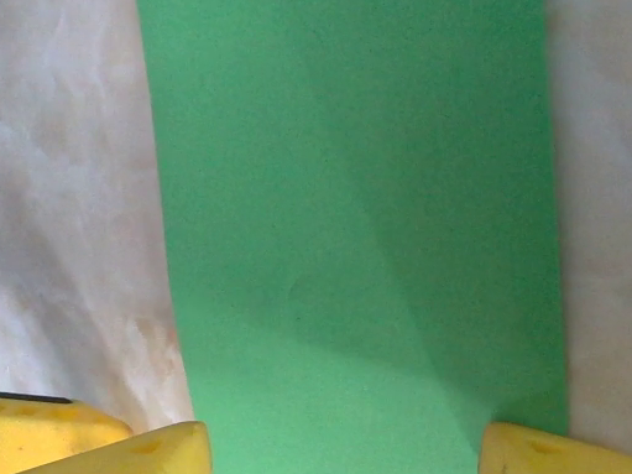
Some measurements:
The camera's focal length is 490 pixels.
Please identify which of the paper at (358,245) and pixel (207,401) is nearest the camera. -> Looks like the paper at (358,245).
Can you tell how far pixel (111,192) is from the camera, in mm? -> Its depth is about 157mm.
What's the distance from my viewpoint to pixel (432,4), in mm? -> It's about 82mm away.
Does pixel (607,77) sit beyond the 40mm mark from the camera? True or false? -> true
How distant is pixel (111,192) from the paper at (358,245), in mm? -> 94mm or so.
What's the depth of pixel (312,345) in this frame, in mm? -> 113mm from the camera.
